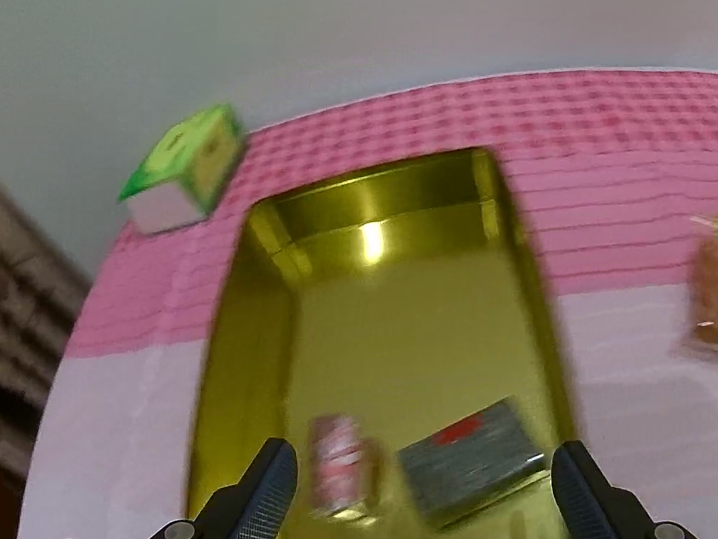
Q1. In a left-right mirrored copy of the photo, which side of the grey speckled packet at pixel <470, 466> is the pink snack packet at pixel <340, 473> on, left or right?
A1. right

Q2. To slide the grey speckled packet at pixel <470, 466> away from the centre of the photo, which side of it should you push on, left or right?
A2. left

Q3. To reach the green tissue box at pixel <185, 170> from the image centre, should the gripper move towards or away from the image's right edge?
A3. away from

